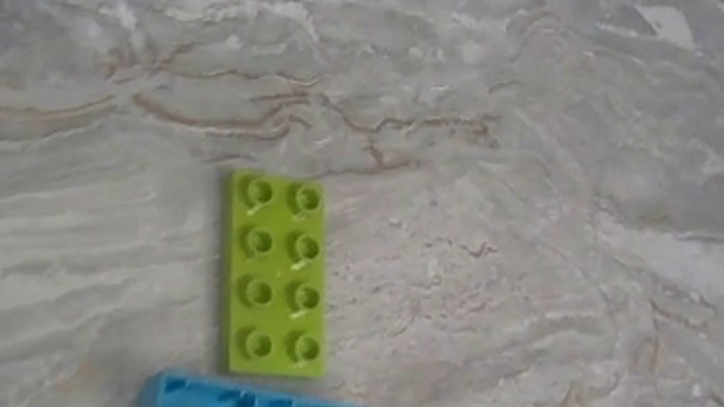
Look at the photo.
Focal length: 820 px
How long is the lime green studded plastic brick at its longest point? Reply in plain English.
Probably 6.3 cm.
